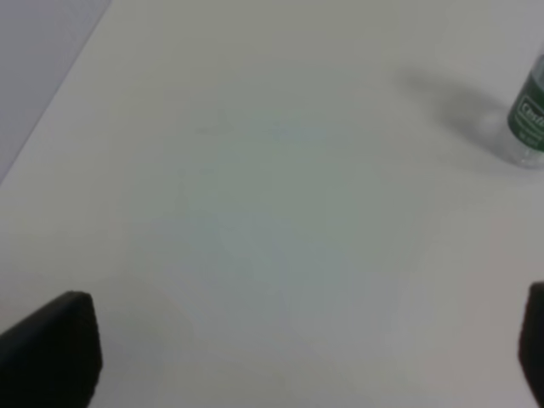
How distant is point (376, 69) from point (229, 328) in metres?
0.32

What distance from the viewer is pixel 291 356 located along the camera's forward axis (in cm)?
34.3

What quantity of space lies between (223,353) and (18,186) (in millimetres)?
230

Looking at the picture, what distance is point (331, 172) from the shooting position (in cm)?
44.5

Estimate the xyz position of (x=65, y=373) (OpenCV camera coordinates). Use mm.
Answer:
(-46, 36, 114)

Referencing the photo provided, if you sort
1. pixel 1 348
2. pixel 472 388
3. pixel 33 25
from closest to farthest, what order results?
pixel 1 348 → pixel 472 388 → pixel 33 25

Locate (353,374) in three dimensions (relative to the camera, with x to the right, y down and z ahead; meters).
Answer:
(0.049, 0.108, 0.336)

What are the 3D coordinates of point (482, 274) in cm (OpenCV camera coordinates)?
(15.2, 4.9, 38.4)

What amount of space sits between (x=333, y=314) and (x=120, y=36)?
391 mm

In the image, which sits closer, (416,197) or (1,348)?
(1,348)

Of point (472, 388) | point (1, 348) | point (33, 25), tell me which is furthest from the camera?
point (33, 25)

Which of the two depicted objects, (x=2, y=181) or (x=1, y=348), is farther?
(x=2, y=181)

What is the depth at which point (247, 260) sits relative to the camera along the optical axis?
0.39 m

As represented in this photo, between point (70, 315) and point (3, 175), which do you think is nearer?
point (70, 315)

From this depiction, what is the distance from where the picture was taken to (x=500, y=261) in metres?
0.39

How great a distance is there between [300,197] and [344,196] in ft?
0.12

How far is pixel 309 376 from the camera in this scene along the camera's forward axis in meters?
0.34

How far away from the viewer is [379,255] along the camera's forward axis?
393 millimetres

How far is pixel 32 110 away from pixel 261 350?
1.041 ft

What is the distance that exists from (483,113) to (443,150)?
0.07 metres

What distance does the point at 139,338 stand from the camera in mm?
351

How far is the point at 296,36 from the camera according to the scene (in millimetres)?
568

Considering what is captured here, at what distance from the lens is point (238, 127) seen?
0.48 meters
